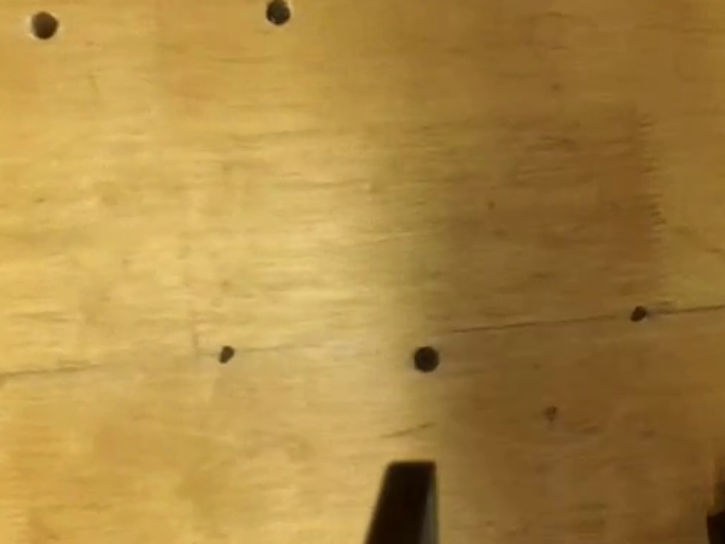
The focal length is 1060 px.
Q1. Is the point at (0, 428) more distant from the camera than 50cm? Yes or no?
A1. No

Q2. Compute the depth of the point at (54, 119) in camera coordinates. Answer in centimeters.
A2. About 39cm

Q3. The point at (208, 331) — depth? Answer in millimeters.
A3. About 386mm

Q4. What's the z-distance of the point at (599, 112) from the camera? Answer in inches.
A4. About 15in

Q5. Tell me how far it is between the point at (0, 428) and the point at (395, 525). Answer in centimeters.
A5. About 29cm

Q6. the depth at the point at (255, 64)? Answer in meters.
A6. About 0.39m

